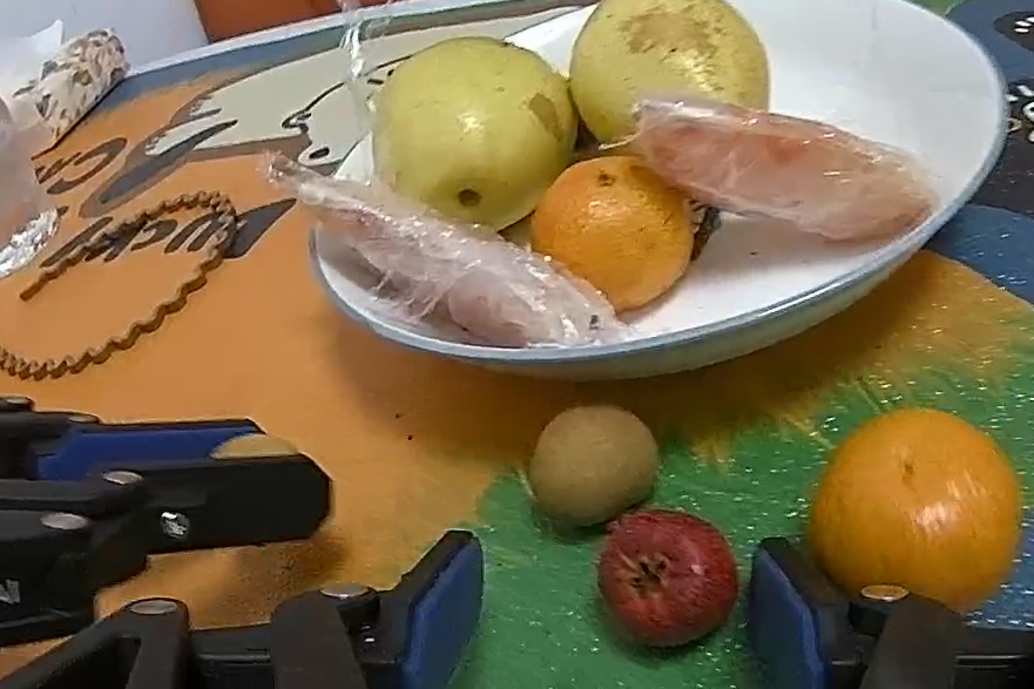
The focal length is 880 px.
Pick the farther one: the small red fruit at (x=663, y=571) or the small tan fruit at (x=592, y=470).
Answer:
The small tan fruit.
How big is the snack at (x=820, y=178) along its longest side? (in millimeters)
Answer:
76 millimetres.
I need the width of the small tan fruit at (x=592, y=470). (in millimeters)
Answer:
28 millimetres.
